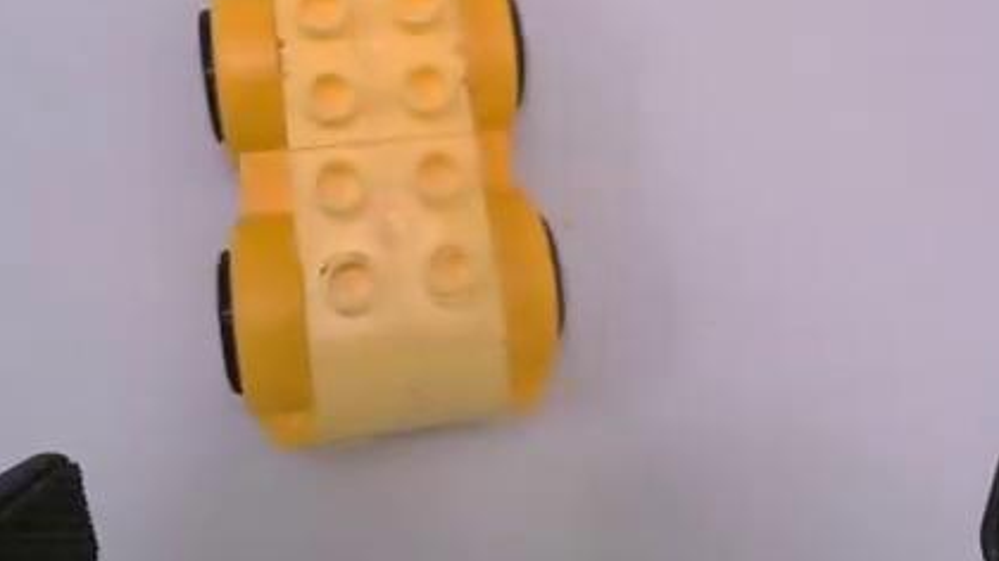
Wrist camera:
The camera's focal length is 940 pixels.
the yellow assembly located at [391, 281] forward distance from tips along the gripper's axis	2.3 in
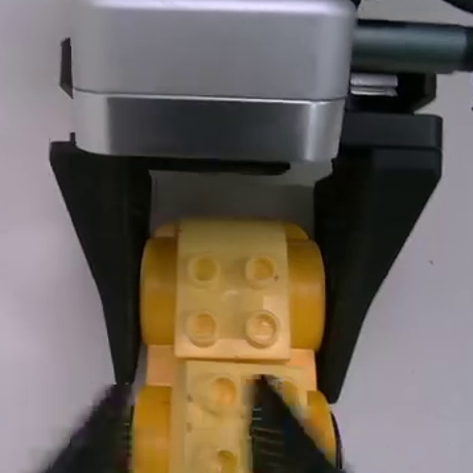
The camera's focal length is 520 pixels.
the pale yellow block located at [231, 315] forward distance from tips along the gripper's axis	1.9 in
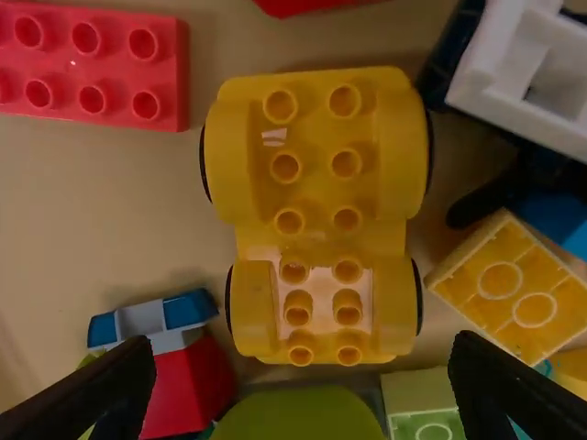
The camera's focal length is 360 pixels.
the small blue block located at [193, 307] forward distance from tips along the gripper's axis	1.4 in
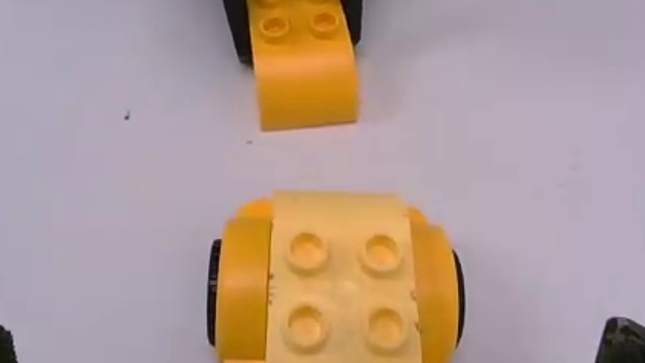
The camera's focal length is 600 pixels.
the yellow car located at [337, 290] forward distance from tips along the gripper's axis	1.2 in
